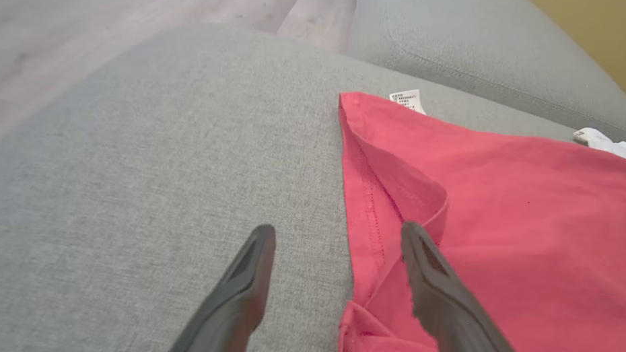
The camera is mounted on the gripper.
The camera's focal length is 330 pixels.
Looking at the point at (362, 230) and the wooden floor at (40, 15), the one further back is the wooden floor at (40, 15).
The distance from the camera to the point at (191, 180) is 0.185 metres.
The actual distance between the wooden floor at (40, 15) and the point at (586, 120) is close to 1.354 metres.
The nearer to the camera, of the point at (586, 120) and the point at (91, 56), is the point at (586, 120).
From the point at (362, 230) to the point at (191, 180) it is 0.097 metres.
